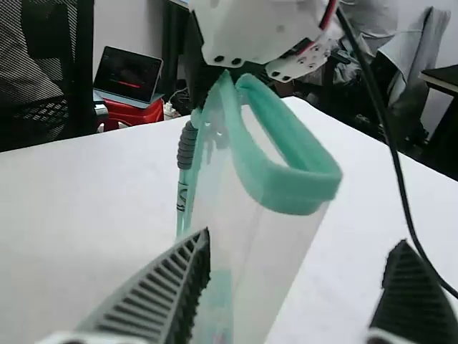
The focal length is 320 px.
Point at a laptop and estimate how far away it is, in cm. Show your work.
Location: (129, 72)
Opposite edges: (97, 70), (156, 85)
Size in pixels = √((156 − 97)² + (85 − 70)²) = 61 px
Actual size ≈ 26.6 cm
Depth = focal length × actual size / size in pixels = 320 × 26.6 / 61 = 139.5 cm
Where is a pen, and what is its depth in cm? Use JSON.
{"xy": [184, 161], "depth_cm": 23.5}
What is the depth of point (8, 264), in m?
0.29
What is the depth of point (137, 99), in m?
1.33
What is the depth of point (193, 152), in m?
0.23
